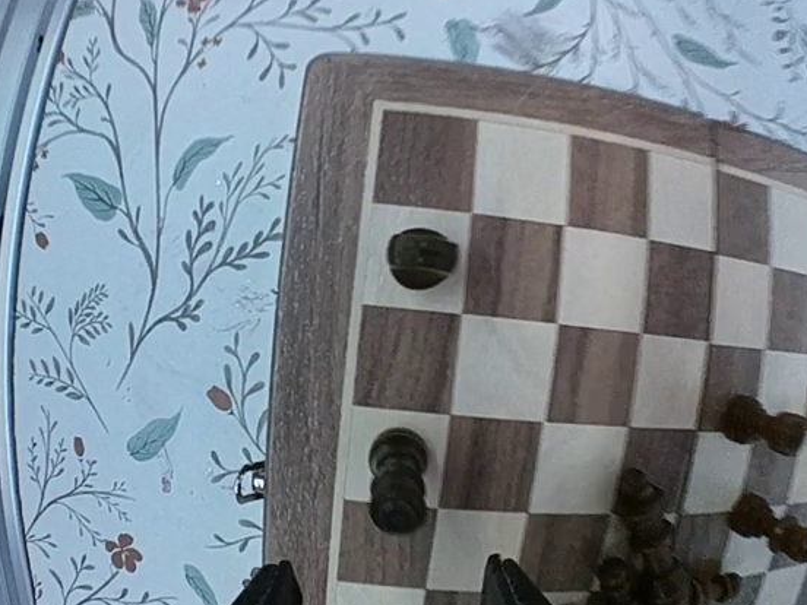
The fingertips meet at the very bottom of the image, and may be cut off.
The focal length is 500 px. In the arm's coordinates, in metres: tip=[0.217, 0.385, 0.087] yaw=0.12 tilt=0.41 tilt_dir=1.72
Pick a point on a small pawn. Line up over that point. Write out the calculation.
Small pawn: at (744, 421)
Where the gripper would land: (389, 468)
Gap right in the image ≈ 0.121 m
Gap up in the image ≈ 0.017 m
Image right, in the arm's axes = (cos(yaw), sin(yaw)) = (cos(0.12), sin(0.12)) = (0.993, 0.120)
Image up, in the arm's axes = (-sin(yaw), cos(yaw)) = (-0.120, 0.993)
Move = gap right * image right + gap up * image up = 0.121 * (0.993, 0.120) + 0.017 * (-0.120, 0.993) = (0.118, 0.031) m
New position = tip + move = (0.217, 0.385) + (0.118, 0.031) = (0.335, 0.416) m
Length of the move = sqrt(0.118^2 + 0.031^2) = 0.122 m
Lined up already (within 0.02 m)? 0.122 >= 0.02, so no
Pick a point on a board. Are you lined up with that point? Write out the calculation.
Board: at (639, 281)
Where the gripper would land: (389, 468)
Gap right in the image ≈ 0.082 m
Gap up in the image ≈ 0.065 m
Image right, in the arm's axes = (cos(yaw), sin(yaw)) = (cos(0.12), sin(0.12)) = (0.993, 0.120)
Image up, in the arm's axes = (-sin(yaw), cos(yaw)) = (-0.120, 0.993)
Move = gap right * image right + gap up * image up = 0.082 * (0.993, 0.120) + 0.065 * (-0.120, 0.993) = (0.074, 0.074) m
New position = tip + move = (0.217, 0.385) + (0.074, 0.074) = (0.291, 0.459) m
Length of the move = sqrt(0.074^2 + 0.074^2) = 0.105 m
Lined up (within 0.02 m)? 0.105 >= 0.02, so no
